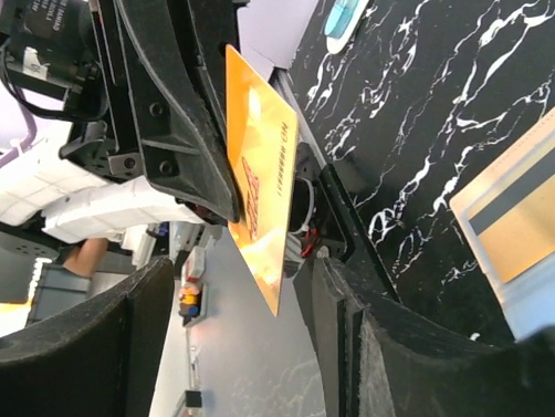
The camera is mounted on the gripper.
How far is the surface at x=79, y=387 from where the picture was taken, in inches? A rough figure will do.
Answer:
Approximately 3 inches.
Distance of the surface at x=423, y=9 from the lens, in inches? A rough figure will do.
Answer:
It's roughly 15 inches from the lens.
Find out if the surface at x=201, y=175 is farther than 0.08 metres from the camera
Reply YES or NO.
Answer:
YES
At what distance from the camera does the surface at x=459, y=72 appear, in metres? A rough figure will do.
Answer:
It's 0.33 metres away.
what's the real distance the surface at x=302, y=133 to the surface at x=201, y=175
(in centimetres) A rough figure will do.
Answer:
I get 40 centimetres.
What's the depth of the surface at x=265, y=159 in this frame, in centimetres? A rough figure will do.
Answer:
About 13 centimetres.
